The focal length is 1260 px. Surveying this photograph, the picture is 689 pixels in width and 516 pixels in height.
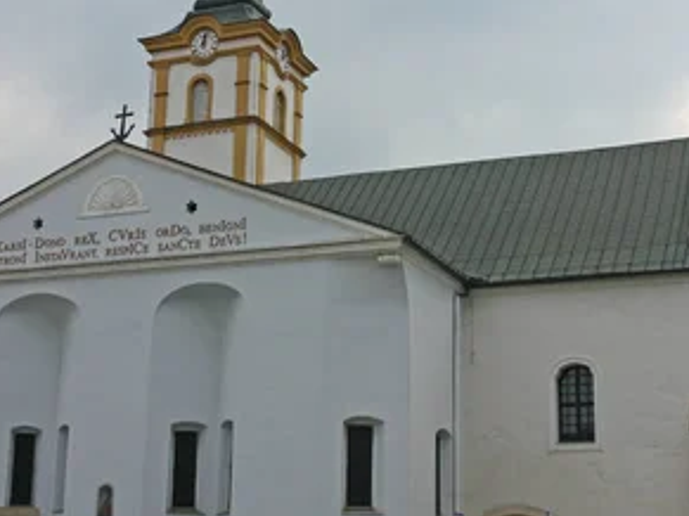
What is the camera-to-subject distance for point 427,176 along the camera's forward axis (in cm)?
4003

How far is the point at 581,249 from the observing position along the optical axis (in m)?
33.9

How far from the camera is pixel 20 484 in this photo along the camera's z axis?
34.0 meters

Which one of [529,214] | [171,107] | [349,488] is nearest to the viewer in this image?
[349,488]

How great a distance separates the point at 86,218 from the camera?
33.7m

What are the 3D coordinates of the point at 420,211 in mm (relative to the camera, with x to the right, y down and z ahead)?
(2295, -1407, 38200)

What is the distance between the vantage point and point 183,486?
32.0m

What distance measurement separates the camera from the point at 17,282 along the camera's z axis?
112 ft

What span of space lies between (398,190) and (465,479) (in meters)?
10.6

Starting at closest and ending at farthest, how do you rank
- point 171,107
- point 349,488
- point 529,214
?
point 349,488 → point 529,214 → point 171,107

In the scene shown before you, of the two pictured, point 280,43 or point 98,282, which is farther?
point 280,43

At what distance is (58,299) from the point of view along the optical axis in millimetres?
33996

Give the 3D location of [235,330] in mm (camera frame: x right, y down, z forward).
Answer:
(-2727, 1799, 31647)

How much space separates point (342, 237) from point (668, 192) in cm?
1009

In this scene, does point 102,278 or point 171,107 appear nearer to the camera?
point 102,278

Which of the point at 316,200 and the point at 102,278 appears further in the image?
the point at 316,200

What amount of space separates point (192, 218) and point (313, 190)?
9466mm

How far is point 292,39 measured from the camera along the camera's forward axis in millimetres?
46653

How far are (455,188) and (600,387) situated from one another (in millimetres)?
9089

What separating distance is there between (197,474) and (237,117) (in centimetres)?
1602

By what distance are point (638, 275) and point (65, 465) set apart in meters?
15.6

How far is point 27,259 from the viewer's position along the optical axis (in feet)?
112

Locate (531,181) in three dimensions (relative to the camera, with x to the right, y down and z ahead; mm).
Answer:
(5599, -2310, 37701)
